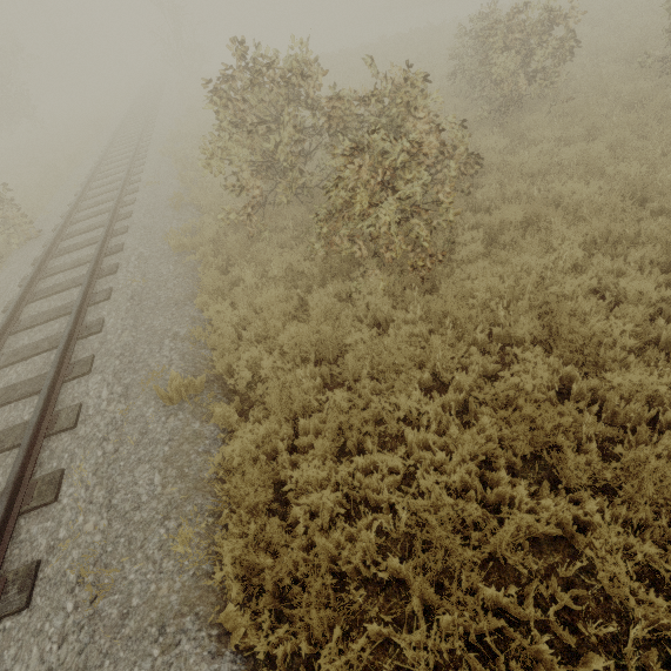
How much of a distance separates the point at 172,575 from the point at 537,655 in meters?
3.17

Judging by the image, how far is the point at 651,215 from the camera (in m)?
6.52

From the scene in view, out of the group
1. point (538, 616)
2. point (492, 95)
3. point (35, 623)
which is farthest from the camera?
point (492, 95)

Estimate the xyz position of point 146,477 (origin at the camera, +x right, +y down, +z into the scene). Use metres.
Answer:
(-2.21, 1.65, 4.33)

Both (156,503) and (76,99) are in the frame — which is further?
(76,99)

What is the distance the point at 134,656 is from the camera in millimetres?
3125

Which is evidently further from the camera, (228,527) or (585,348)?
(585,348)

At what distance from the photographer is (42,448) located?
4761mm

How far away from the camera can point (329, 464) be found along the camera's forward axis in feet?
13.7

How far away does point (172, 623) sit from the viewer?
3.26 metres

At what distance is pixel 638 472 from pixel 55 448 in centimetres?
650

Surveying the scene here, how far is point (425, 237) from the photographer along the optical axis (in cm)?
553

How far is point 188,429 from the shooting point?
15.7 ft

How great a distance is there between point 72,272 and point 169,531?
722cm

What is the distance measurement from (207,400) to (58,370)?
2.53 m

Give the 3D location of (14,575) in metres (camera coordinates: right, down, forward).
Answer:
(-3.15, 2.34, 3.59)

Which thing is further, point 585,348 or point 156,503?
point 585,348

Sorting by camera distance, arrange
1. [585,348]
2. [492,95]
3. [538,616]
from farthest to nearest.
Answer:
[492,95] → [585,348] → [538,616]

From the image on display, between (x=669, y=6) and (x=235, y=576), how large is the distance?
1432cm

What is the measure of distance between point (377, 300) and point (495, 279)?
1666 millimetres

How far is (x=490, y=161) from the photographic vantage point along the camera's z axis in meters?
8.56
